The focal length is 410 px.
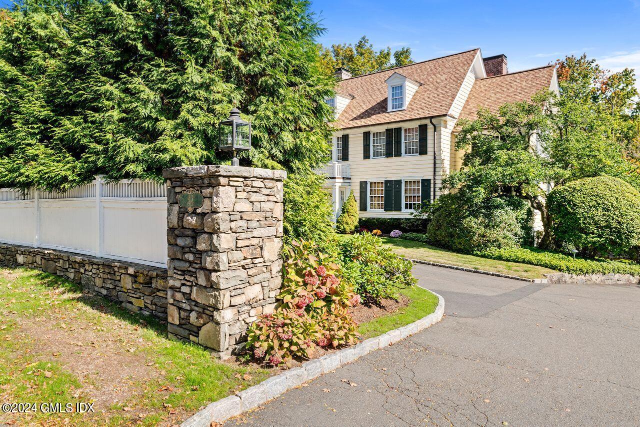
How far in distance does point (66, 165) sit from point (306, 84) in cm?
502

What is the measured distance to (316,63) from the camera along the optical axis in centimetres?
853

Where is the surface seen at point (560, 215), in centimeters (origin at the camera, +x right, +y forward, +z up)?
(863, 1471, -7)

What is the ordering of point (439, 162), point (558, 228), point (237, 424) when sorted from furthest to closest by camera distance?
point (439, 162) → point (558, 228) → point (237, 424)

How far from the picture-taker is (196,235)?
5.38 metres

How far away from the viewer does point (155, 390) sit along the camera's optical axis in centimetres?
436

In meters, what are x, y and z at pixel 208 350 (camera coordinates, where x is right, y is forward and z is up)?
(-1.45, 5.32, -1.78)

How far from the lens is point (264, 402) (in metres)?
4.45

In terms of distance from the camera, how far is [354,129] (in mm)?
22156

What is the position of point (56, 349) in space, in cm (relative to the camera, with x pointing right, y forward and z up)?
(-337, 525, -173)

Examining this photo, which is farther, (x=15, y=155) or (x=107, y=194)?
(x=15, y=155)

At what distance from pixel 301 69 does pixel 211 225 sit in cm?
448

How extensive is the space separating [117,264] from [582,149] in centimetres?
1656

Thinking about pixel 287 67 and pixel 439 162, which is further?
pixel 439 162

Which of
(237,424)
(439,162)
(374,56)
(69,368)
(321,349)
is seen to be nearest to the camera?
(237,424)

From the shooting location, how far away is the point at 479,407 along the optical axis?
443 cm

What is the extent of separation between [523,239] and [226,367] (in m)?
14.5

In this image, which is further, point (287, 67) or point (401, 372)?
point (287, 67)

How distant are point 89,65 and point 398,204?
15.4 m

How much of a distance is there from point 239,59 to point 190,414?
6.40 meters

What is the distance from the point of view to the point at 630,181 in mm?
16547

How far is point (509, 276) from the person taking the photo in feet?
40.0

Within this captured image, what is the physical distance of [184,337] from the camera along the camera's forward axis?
5.65 m
